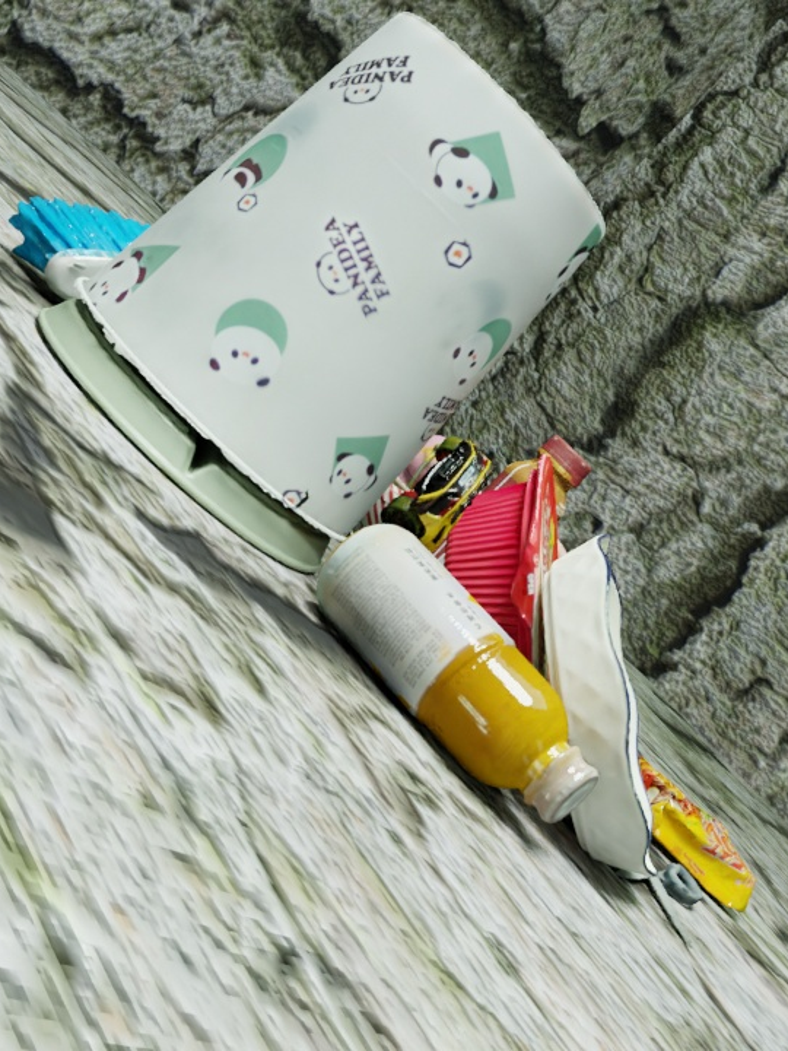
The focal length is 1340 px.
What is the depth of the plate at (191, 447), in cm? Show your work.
Edges: (41, 310), (314, 570)
Real size ≈ 23.4 cm
Size in pixels = √((314 - 41)² + (570 - 310)²) = 377 px
Distance = focal length · real size / size in pixels = 1340 · 23.4 / 377 = 83.2 cm
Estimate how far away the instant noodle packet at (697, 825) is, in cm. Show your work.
Edges: (640, 771), (754, 886)
Real size ≈ 13.3 cm
Size in pixels = √((754 - 640)² + (886 - 771)²) = 162 px
Distance = focal length · real size / size in pixels = 1340 · 13.3 / 162 = 110.0 cm
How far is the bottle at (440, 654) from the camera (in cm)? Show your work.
Edges: (339, 542), (576, 808)
Real size ≈ 19.4 cm
Size in pixels = √((576 - 339)² + (808 - 542)²) = 356 px
Distance = focal length · real size / size in pixels = 1340 · 19.4 / 356 = 73.0 cm
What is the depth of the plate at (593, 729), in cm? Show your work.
Edges: (582, 543), (636, 881)
Real size ≈ 20.9 cm
Size in pixels = √((636 - 582)² + (881 - 543)²) = 342 px
Distance = focal length · real size / size in pixels = 1340 · 20.9 / 342 = 81.9 cm
